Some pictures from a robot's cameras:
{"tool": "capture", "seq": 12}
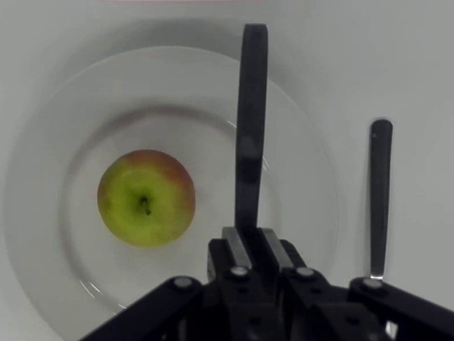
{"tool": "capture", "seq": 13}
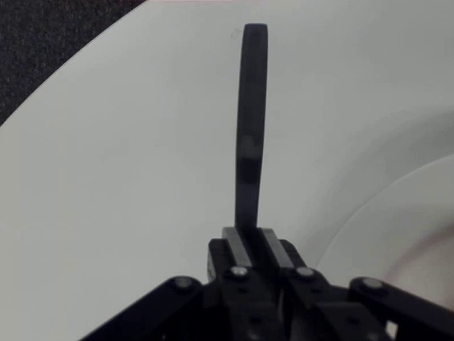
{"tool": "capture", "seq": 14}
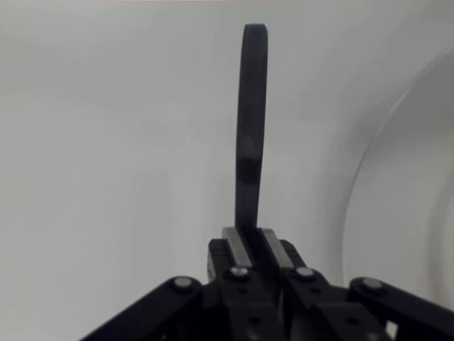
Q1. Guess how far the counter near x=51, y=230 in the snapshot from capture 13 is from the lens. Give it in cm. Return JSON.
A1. {"value_cm": 32.2}

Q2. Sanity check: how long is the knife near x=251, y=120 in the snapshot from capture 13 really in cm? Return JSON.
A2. {"value_cm": 8.4}

